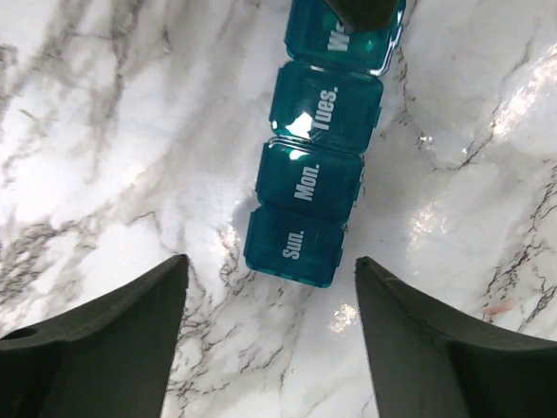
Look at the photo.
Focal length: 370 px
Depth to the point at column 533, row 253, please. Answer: That's 6 inches.
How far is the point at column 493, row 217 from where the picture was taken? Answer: 6 inches from the camera.
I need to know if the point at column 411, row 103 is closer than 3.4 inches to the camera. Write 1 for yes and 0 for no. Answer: 0
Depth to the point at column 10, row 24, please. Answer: The camera is 7 inches from the point at column 10, row 24.
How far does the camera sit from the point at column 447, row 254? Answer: Roughly 7 inches.
